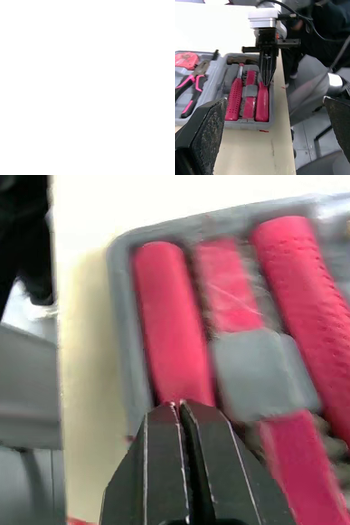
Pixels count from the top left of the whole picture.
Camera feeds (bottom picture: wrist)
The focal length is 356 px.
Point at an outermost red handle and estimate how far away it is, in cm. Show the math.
Location: (165, 320)
Edge pixels: (142, 331), (201, 320)
Apparent size = sqrt((201 - 142)^2 + (331 - 320)^2) = 60 px
True size: about 2.1 cm
Depth = focal length * true size / apparent size = 356 * 2.1 / 60 = 12.5 cm
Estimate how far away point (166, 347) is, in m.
0.115
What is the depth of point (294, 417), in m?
0.101
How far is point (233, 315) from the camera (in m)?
0.120
